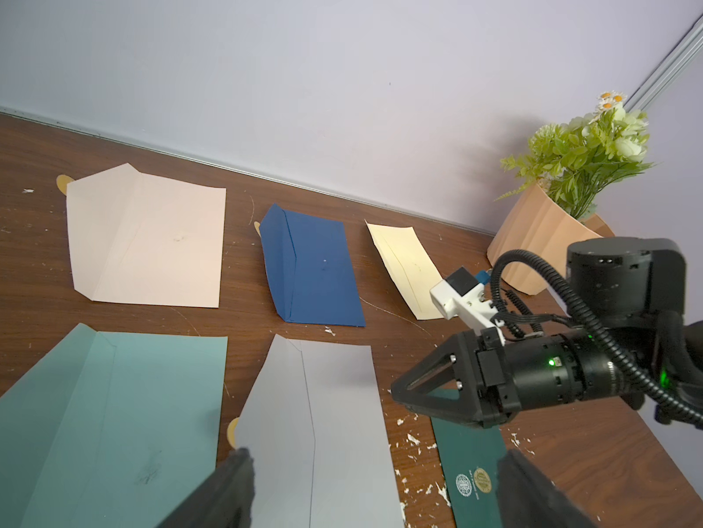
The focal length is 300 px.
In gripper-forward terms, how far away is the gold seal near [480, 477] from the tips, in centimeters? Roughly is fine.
15 centimeters.
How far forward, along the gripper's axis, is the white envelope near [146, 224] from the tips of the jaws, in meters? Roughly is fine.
0.30 meters.
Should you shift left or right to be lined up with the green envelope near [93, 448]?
Left.
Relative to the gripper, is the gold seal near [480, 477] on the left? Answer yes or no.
No.
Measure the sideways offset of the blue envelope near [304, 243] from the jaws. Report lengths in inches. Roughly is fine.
Left: 4 inches.
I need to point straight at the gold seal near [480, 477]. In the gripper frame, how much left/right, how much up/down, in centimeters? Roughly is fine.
Right: 12 centimeters and down: 25 centimeters.
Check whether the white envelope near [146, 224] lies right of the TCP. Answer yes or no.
No.
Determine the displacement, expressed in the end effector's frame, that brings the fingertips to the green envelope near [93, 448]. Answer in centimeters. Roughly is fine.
Left: 21 centimeters, down: 12 centimeters and forward: 9 centimeters.
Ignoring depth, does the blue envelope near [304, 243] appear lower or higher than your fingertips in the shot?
Higher.
